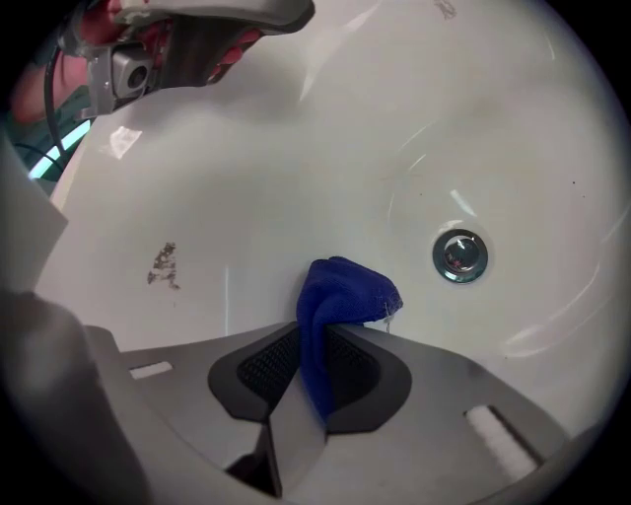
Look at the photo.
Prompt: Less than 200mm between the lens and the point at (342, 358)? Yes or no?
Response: Yes.

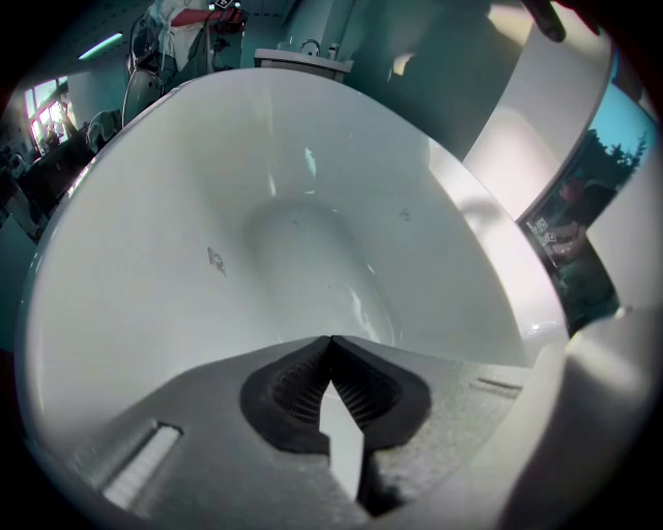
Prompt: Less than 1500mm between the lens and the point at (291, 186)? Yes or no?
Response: Yes.

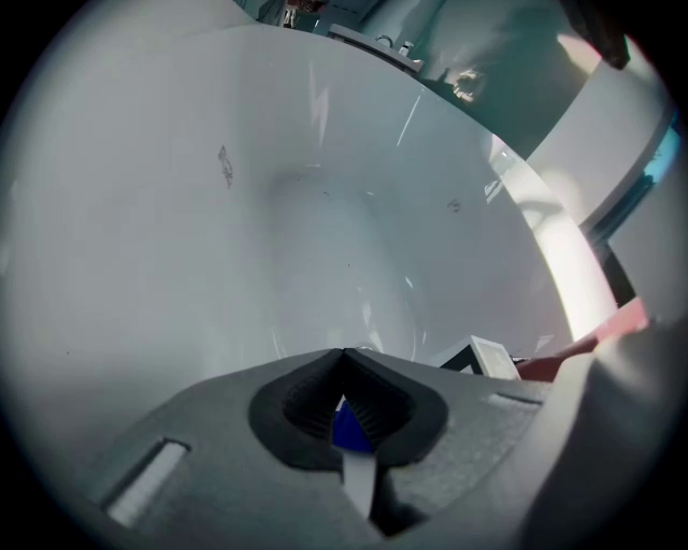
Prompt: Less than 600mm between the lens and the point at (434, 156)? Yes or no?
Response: Yes.

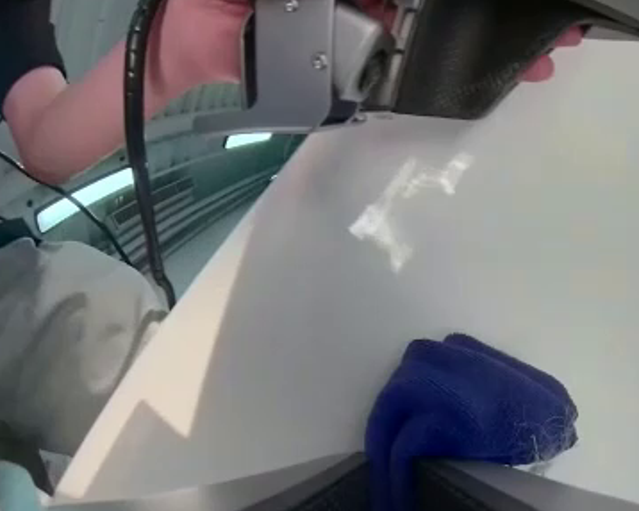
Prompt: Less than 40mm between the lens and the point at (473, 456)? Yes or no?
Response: No.

